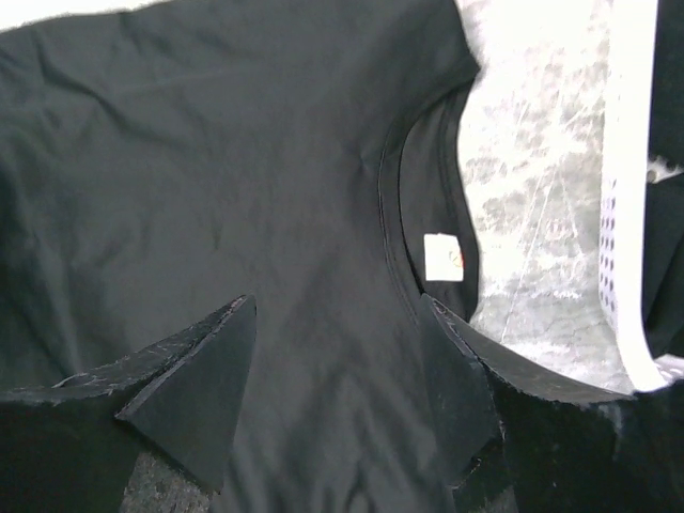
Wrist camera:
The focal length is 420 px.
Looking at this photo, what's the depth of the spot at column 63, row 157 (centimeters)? 33.1 cm
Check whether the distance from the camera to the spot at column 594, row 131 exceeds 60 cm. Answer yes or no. no
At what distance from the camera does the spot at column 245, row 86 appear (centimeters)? 30.5 cm
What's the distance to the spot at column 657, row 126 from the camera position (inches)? 9.0 in
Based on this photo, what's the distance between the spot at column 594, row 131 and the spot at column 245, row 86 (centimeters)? 24.0 cm
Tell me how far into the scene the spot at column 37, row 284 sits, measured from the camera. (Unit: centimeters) 34.0 cm
